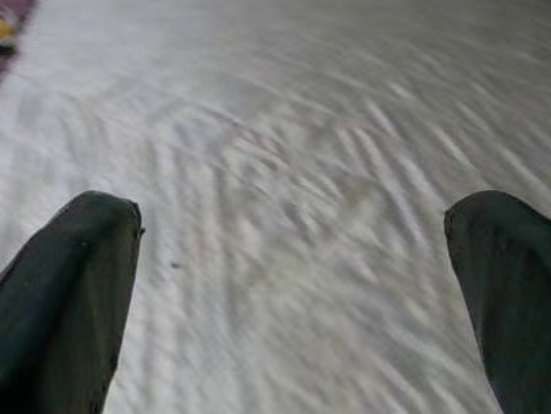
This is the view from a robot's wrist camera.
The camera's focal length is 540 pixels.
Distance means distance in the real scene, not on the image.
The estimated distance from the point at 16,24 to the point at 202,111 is 37 cm.
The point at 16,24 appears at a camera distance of 83 cm.
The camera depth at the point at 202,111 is 73 cm.
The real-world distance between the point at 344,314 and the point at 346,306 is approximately 1 cm.
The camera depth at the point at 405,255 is 57 cm.
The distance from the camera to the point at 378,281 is 54 cm.
